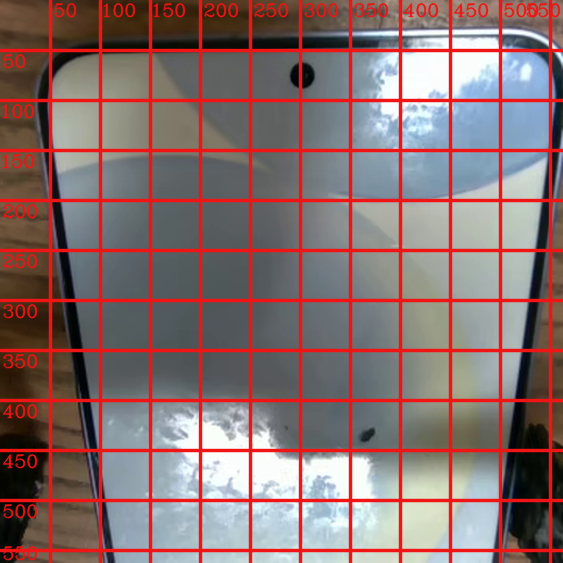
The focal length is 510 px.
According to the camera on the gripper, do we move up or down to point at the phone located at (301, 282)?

up

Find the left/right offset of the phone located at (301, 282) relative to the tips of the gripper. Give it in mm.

right 4mm

